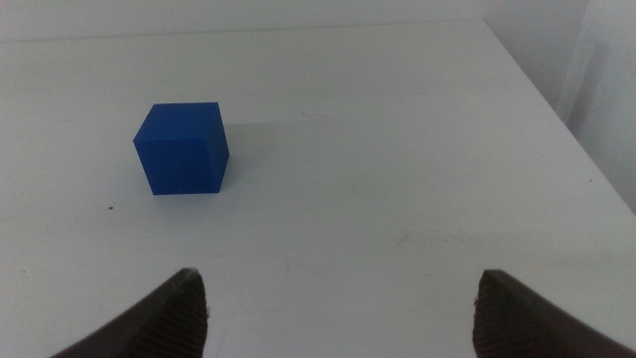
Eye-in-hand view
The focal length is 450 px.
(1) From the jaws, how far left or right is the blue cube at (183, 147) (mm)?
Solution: left: 103 mm
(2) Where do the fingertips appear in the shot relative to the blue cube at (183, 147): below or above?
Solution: below
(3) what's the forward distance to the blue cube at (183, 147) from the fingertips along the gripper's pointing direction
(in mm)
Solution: 206 mm
